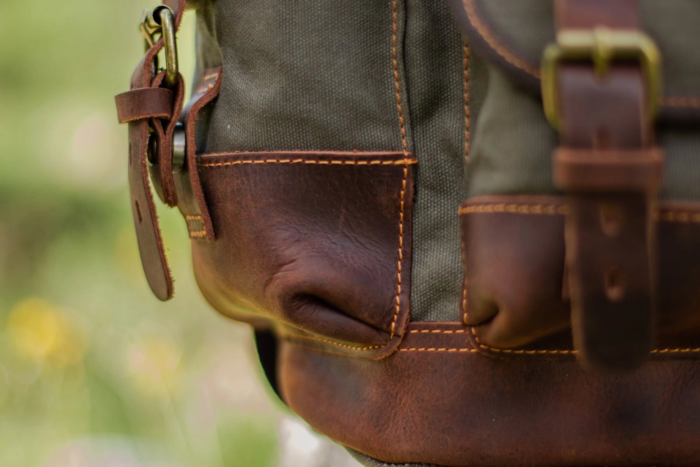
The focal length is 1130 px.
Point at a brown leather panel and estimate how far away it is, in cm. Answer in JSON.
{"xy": [312, 243], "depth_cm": 44.1}
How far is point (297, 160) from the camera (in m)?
0.45
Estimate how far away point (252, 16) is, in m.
0.45
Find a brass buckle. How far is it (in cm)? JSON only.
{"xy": [601, 59], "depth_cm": 36.0}
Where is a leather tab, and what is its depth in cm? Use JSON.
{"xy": [147, 213], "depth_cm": 46.7}
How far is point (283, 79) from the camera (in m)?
0.45
